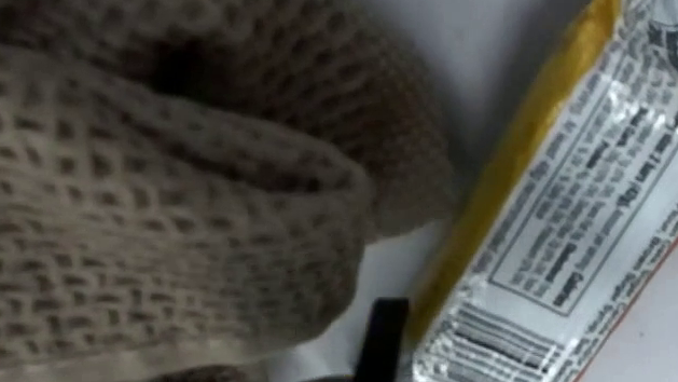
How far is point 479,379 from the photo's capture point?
0.16 m

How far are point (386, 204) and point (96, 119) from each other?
5.9cm

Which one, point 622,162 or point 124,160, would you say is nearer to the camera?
point 124,160

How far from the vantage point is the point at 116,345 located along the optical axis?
13.3 centimetres

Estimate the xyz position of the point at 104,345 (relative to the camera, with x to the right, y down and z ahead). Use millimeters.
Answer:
(-37, 25, 132)

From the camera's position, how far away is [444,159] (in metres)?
0.16

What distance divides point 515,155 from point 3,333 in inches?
3.61

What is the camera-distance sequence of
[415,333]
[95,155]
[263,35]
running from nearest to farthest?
[95,155] < [263,35] < [415,333]

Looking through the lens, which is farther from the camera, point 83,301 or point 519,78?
point 519,78

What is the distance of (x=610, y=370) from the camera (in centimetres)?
19.3

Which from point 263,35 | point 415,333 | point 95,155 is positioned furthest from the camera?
point 415,333

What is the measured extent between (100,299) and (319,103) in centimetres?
4.8

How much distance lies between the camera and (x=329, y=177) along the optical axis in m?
0.12

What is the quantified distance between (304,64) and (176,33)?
2.2 cm

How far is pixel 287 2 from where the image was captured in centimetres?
13.5

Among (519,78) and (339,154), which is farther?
(519,78)

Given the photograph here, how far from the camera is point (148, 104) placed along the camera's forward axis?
0.12m

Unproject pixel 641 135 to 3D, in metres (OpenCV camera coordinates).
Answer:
(0.056, -0.011, 0.141)

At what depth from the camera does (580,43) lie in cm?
14.3

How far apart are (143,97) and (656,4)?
0.10 meters

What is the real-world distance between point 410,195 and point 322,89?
0.091ft

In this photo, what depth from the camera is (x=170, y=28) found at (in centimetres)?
12.7

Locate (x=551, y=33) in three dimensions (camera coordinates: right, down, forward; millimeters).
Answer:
(44, -33, 160)
